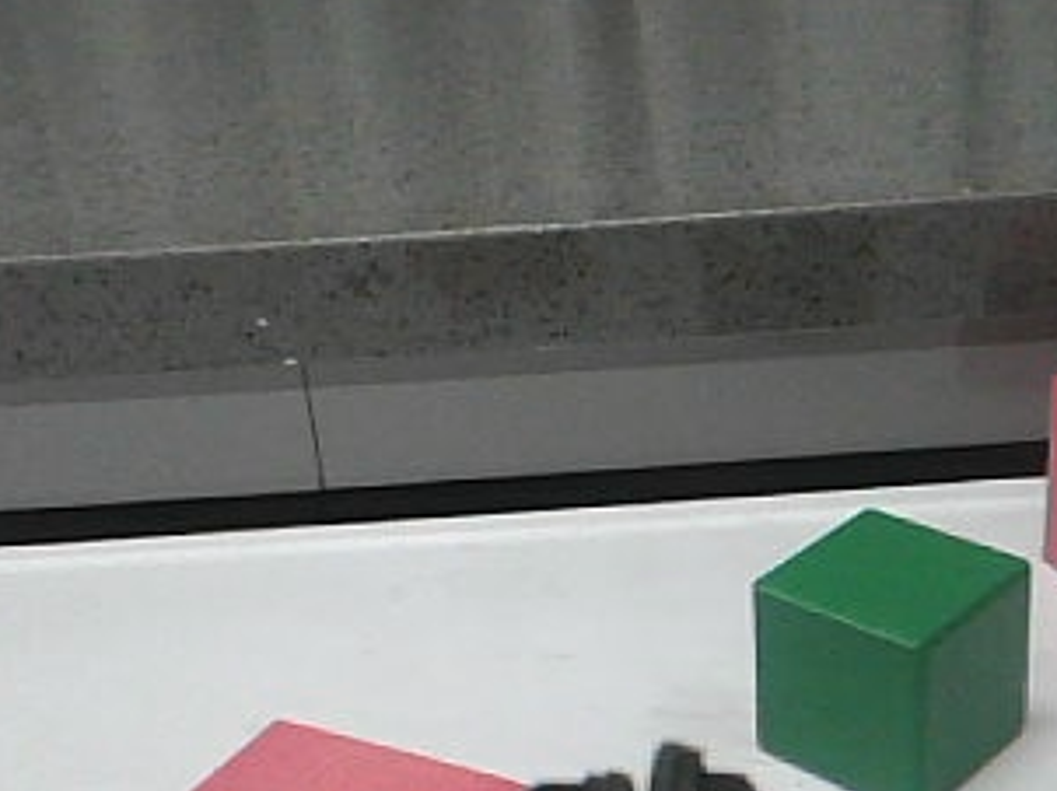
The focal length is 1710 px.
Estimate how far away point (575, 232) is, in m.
0.500
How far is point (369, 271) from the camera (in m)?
0.504
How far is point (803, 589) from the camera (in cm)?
39.8
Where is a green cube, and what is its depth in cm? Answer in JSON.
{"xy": [894, 624], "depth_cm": 38.1}
